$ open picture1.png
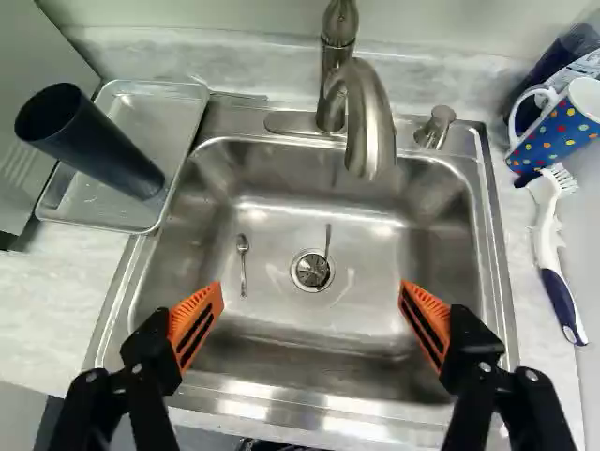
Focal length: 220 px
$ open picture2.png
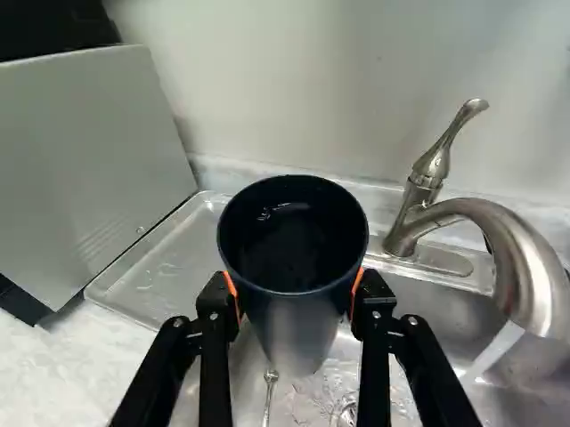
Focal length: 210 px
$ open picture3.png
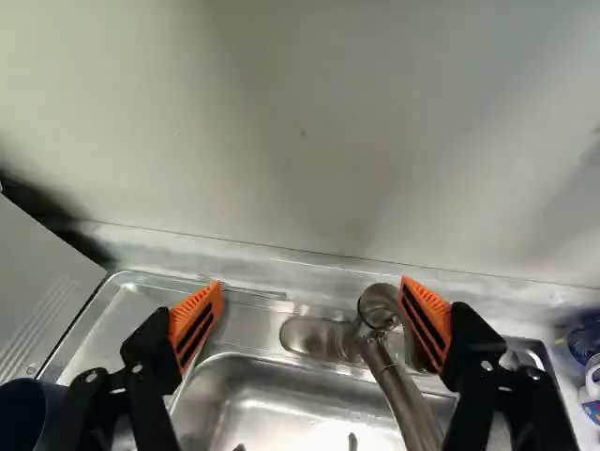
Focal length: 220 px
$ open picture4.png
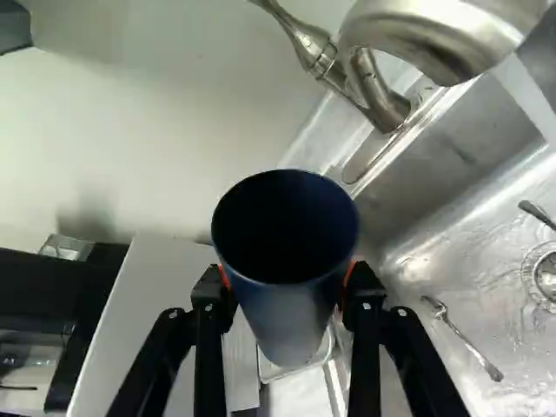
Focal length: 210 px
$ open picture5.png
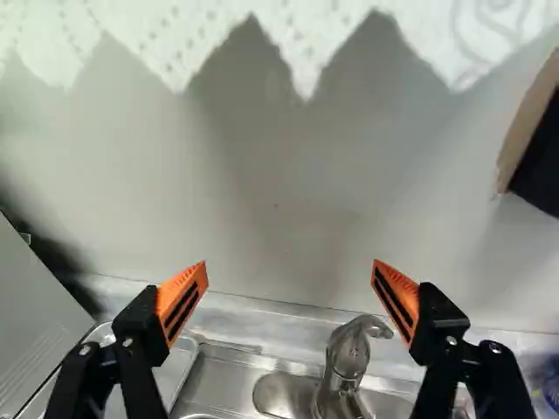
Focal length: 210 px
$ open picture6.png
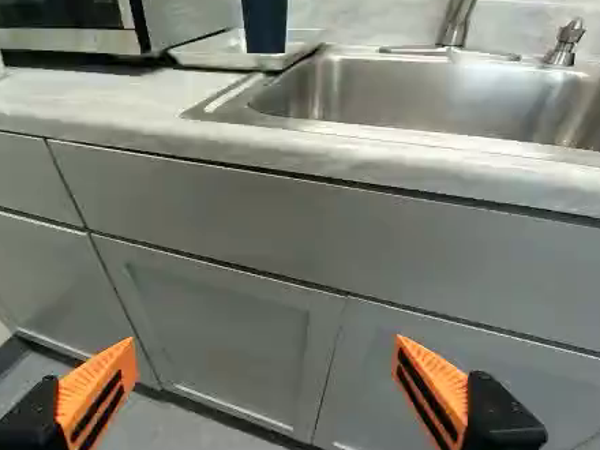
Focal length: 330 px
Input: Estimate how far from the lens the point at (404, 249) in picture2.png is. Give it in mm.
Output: 375 mm
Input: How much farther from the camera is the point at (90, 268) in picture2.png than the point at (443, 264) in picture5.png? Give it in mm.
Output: 61 mm
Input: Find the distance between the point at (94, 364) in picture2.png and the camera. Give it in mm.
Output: 279 mm
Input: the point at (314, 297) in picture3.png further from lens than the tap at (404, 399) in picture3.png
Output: Yep
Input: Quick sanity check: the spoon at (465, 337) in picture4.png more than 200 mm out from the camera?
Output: Yep
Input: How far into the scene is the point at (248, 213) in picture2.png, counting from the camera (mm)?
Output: 147 mm
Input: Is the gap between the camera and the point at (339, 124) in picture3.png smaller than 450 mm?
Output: Yep
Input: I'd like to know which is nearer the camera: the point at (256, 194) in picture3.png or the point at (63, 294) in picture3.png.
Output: The point at (256, 194) in picture3.png
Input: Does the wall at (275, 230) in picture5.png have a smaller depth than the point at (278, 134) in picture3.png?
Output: Nope
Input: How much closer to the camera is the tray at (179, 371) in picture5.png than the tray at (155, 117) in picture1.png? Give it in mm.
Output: 91 mm
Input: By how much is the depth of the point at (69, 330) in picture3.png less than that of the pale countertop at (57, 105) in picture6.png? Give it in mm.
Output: 68 mm
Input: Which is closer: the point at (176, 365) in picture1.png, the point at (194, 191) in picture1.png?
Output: The point at (176, 365) in picture1.png
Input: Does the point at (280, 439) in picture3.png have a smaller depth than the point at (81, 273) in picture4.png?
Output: Nope
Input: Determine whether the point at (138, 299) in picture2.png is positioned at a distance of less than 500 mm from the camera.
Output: Yep
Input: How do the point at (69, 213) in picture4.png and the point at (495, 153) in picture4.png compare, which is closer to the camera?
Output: The point at (495, 153) in picture4.png
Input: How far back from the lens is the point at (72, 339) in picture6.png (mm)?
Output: 849 mm
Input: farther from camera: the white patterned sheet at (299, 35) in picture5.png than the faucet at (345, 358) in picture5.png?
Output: Nope
